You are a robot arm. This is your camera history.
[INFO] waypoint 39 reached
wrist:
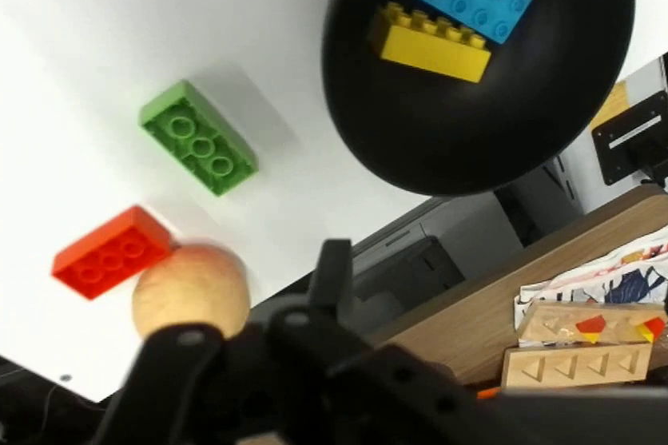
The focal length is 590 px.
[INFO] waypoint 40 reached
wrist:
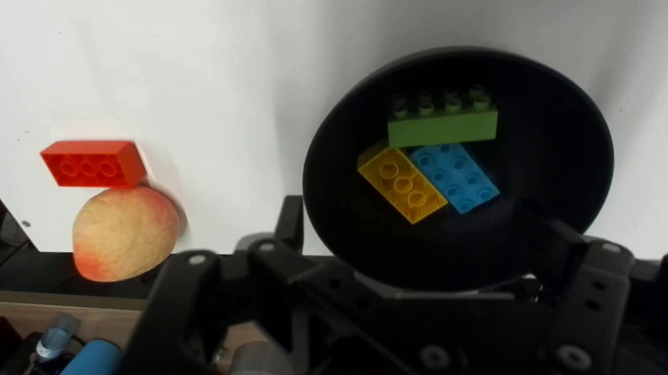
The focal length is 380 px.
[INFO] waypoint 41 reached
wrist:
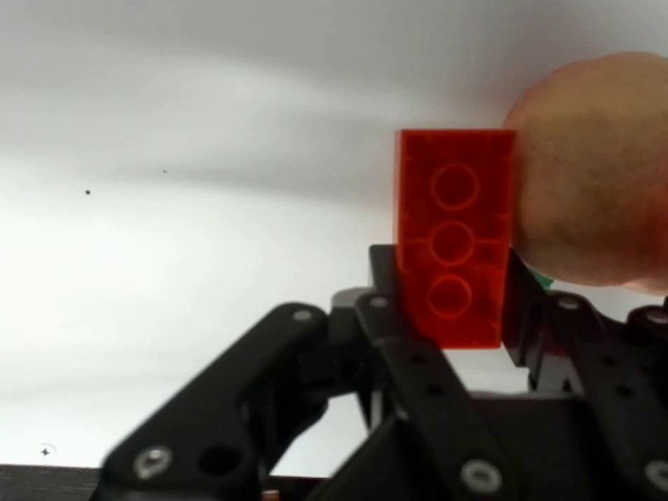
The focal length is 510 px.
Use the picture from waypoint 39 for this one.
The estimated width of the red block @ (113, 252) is 0.04 m.
